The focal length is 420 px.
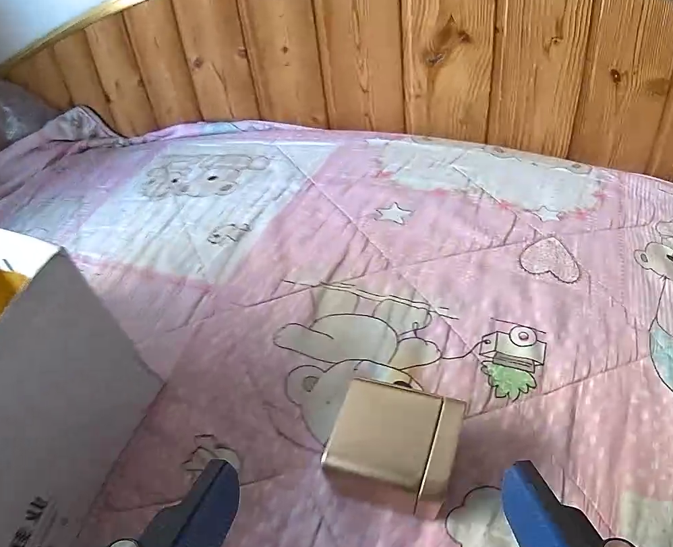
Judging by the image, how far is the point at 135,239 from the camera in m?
0.371

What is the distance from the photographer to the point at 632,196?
331 millimetres

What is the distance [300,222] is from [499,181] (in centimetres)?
18.3

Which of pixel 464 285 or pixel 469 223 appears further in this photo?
pixel 469 223

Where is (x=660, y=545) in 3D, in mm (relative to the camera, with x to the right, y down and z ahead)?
(165, 129, 127)

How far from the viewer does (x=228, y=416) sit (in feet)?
0.730

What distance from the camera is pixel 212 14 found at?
1.357ft

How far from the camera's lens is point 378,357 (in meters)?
0.239

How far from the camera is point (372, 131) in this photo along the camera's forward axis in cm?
46.9

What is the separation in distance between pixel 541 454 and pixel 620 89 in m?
0.362

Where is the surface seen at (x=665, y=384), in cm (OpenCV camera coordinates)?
(20.5, 5.9, 19.2)

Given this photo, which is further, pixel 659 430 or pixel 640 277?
pixel 640 277

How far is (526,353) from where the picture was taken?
226 mm

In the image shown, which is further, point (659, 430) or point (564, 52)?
point (564, 52)

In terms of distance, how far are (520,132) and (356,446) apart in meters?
0.382

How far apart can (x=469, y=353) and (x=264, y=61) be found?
0.405m

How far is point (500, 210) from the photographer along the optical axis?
1.072ft

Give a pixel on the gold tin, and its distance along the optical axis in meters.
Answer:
[394, 456], 0.150 meters
